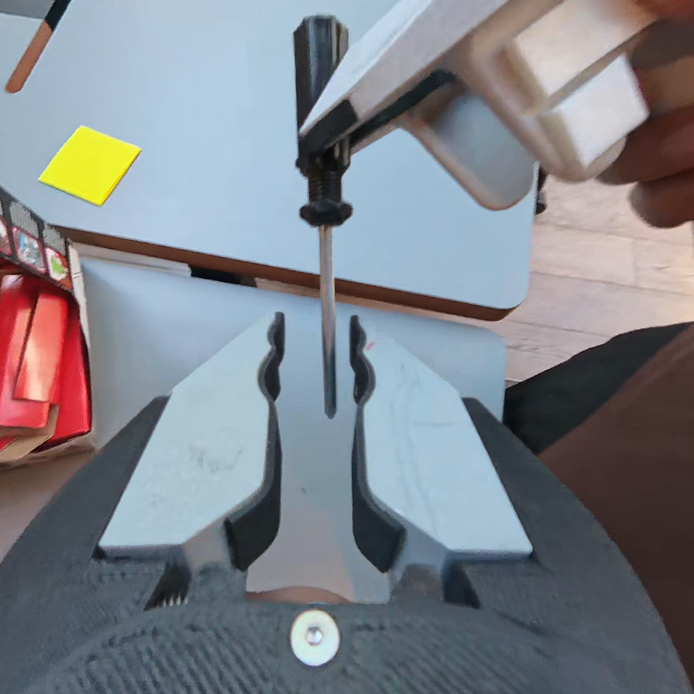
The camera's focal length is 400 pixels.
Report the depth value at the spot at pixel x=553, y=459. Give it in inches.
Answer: around 11.6 inches
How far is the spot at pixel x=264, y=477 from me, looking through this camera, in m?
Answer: around 0.073 meters
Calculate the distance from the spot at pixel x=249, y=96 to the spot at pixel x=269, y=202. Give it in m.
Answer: around 0.143 meters
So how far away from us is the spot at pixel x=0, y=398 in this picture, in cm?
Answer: around 29.1 centimeters
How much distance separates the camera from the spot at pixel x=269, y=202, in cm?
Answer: around 41.4 centimeters
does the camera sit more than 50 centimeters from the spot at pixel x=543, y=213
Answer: yes
